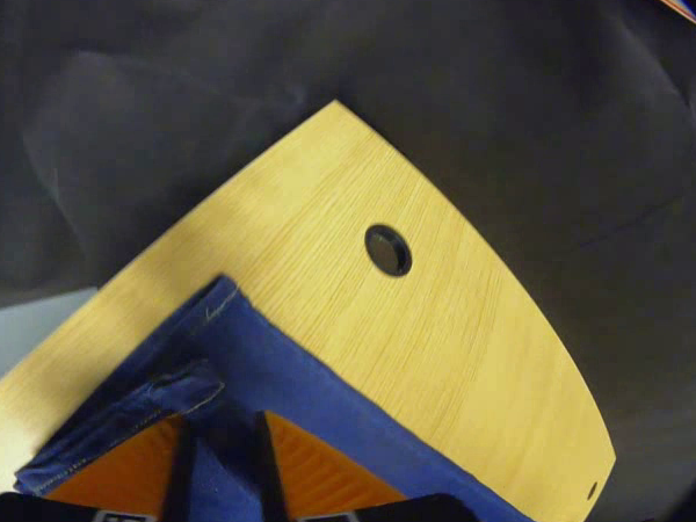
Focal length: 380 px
closer to camera (the black cloth wall near [181, 66] vs the blue jeans near [320, 391]) = blue jeans
the cuffs near [116, 419] vs the wooden table near [471, 356] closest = cuffs
estimated depth of point [143, 418] (m) = 0.17
camera-to-point [210, 67] distance (m) = 0.35
